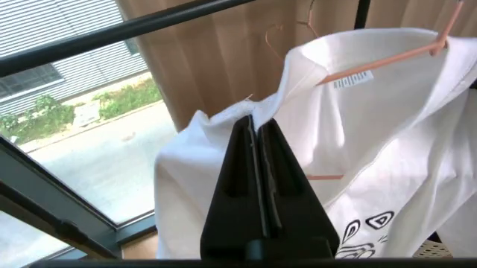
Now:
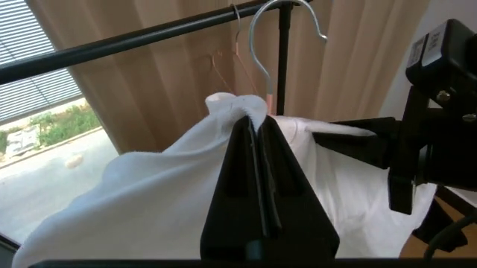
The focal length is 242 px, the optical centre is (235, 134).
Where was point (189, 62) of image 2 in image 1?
[248, 35]
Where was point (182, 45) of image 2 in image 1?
[243, 16]
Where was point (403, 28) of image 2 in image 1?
out of view
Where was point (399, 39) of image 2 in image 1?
out of view
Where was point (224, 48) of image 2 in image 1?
[285, 21]
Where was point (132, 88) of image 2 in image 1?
[189, 62]
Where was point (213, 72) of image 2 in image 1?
[271, 47]
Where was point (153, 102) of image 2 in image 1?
[209, 77]
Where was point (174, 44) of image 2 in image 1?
[234, 15]
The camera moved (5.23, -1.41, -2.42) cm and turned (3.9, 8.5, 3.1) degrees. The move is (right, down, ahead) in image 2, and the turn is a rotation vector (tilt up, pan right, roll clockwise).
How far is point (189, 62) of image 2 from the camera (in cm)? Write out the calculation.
In image 1: (248, 35)
Lens distortion: small
With the camera's turn undone = (248, 35) rotated by (-3.9, -8.5, -3.1) degrees = (207, 54)
Shift in x = 207 - 189 = 18 px
Pixels from centre = 207 - 235 = -28 px
Depth = (focal length * move right - pixels from centre * move ahead) / shift = (242 * 5.23 - (-28) * (-2.42)) / 18 = (1265.66 - 67.76) / 18 = 1197.9 / 18 = 66.6 cm
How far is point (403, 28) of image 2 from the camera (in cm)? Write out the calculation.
In image 1: out of view, so can't triangulate
Depth ≈ 96.5 cm
